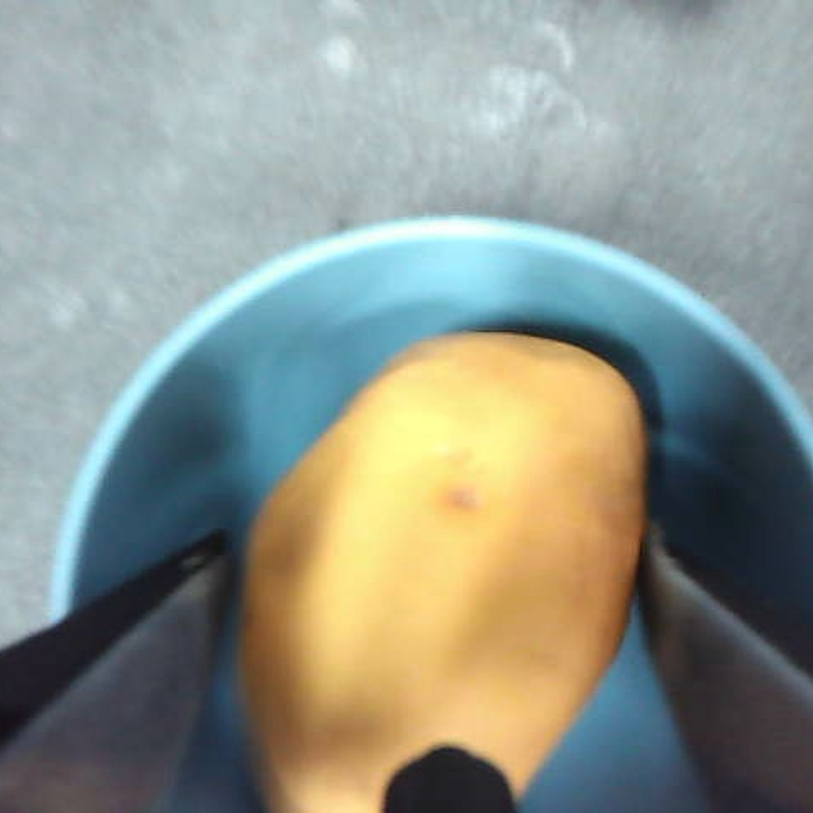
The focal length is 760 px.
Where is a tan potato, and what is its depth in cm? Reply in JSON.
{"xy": [456, 510], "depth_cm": 10.4}
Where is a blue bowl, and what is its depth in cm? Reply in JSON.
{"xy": [390, 288], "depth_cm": 13.7}
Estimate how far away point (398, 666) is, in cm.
9.6
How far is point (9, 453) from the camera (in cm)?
17.8
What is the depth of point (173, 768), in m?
0.109
